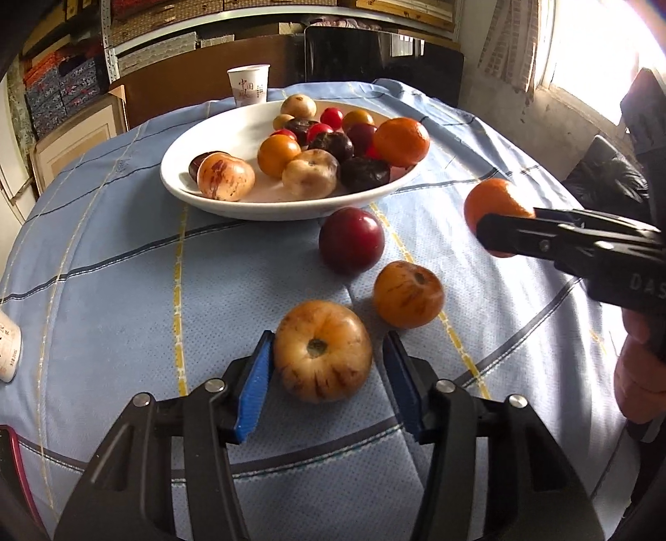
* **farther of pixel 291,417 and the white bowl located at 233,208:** white bowl located at 233,208
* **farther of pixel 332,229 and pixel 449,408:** pixel 332,229
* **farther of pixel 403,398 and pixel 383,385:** pixel 383,385
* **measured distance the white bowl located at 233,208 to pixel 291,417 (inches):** 5
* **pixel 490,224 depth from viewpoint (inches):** 4
